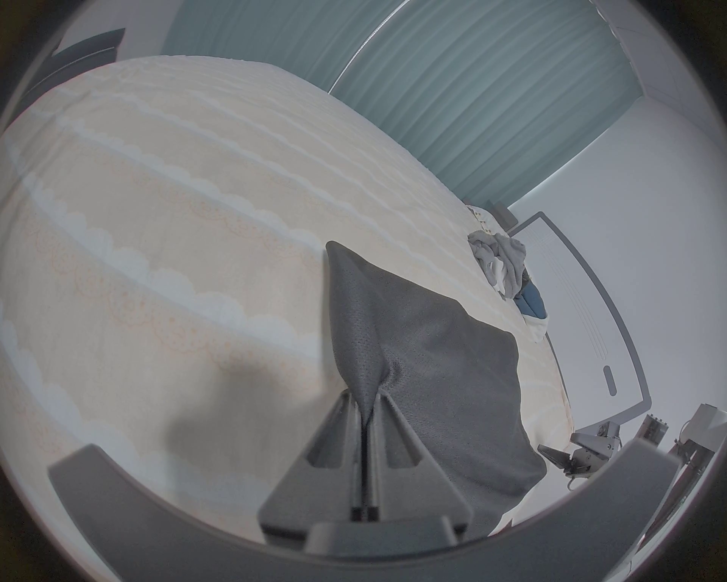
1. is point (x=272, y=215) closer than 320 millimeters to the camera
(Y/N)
Y
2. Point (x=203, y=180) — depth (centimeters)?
Estimated at 10.9 centimeters.
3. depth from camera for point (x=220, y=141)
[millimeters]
Roughly 135 millimeters.
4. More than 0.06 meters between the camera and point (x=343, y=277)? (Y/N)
Y
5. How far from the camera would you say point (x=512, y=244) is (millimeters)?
Roughly 510 millimeters.
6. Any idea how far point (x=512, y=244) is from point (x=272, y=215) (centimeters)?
Close to 65.8 centimeters.
